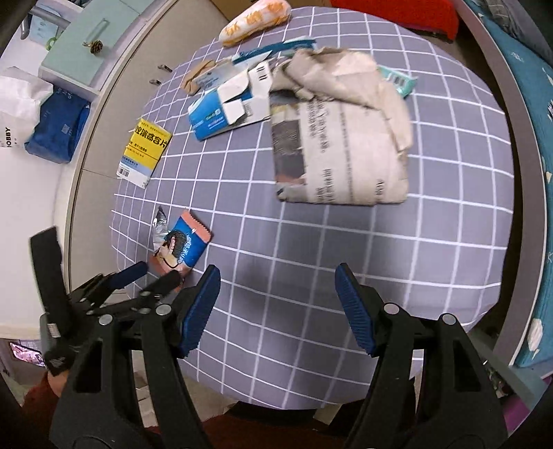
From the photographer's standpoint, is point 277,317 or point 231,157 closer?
point 277,317

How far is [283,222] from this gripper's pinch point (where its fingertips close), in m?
0.062

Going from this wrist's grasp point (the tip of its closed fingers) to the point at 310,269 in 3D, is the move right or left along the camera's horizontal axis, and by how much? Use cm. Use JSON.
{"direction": "right", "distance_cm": 2.5}

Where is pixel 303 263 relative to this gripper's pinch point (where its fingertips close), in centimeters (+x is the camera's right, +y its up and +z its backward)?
(2.0, -0.5, -4.2)

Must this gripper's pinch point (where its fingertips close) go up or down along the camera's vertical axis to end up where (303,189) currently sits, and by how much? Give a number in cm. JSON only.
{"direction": "up", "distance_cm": 5.6}

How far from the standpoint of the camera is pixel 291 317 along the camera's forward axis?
168mm

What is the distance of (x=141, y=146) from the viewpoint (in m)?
0.251

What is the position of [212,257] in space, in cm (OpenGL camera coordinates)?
(-6.7, -4.5, -20.9)

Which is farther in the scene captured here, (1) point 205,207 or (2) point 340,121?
(1) point 205,207

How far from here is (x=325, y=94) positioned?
0.480 feet

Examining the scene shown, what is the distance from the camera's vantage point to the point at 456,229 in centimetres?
12.3

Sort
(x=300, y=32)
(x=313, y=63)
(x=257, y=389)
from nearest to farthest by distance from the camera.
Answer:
1. (x=313, y=63)
2. (x=257, y=389)
3. (x=300, y=32)

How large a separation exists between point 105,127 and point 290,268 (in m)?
0.651

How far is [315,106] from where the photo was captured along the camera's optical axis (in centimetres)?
15.4

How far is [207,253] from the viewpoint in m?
0.213

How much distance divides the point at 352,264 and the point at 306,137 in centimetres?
10.5

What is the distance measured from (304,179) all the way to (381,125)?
2.92 inches

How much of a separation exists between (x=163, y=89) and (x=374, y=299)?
0.451 m

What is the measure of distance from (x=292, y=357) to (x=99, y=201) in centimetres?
64.7

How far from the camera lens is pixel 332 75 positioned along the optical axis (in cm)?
13.6

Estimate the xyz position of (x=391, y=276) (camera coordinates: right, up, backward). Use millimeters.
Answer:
(86, -48, -141)

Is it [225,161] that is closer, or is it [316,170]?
[316,170]

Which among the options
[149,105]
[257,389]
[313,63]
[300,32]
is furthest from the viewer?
[149,105]

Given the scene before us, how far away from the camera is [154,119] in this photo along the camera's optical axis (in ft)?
1.009

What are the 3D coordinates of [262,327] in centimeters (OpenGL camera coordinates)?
(-1.5, -10.6, -17.7)

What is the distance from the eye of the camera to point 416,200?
14.0 centimetres
